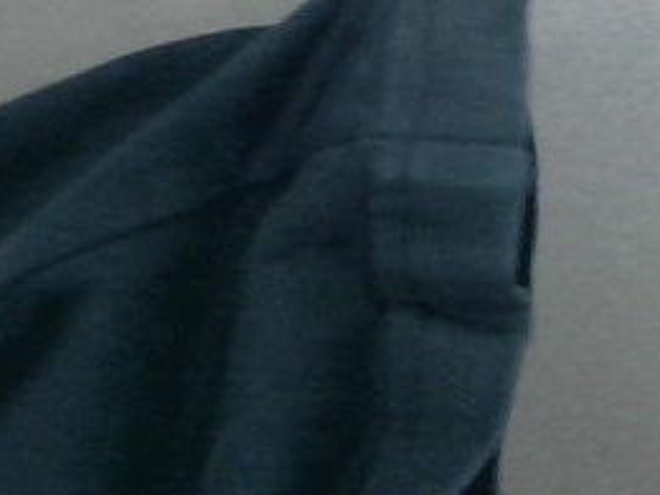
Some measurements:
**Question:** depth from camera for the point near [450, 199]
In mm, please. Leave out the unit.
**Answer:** 199

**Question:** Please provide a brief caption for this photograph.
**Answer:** Dark blue fabric against grey

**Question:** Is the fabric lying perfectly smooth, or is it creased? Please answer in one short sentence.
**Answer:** The fabric is creased, with several visible folds.

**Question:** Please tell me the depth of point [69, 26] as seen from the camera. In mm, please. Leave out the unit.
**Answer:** 216

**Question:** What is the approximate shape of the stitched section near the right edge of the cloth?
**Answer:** Roughly rectangular

